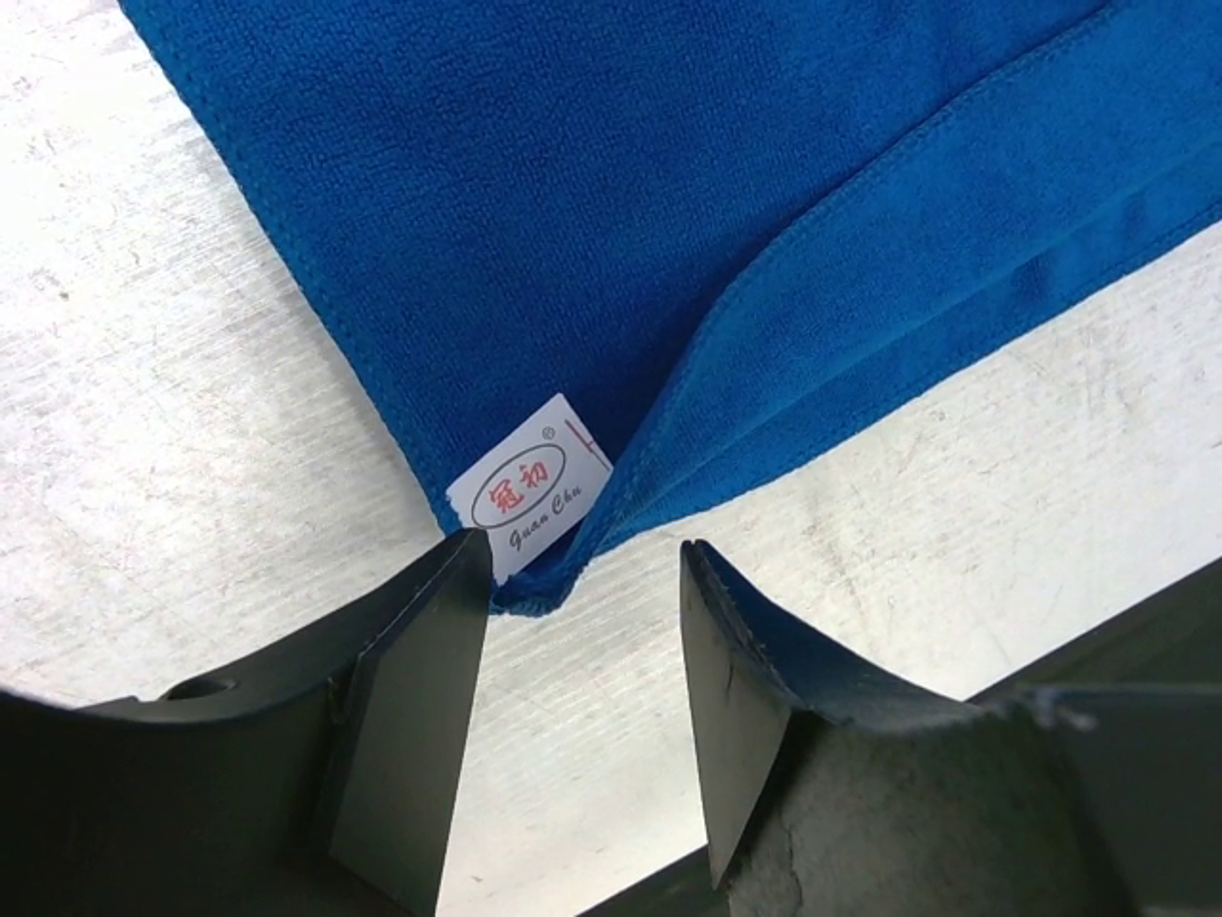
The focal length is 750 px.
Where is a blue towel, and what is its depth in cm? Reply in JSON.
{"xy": [728, 224], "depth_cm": 16.2}
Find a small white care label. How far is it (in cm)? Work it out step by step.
Pixel: (537, 486)
Endpoints: (495, 447), (565, 531)
Apparent size = sqrt((565 - 495)^2 + (531 - 447)^2) = 109 px
Physical size ≈ 2.4 cm
Distance from the camera = focal length * physical size / apparent size = 750 * 2.4 / 109 = 16.5 cm
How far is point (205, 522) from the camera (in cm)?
16.4
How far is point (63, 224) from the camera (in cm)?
13.4
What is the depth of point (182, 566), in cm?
16.7
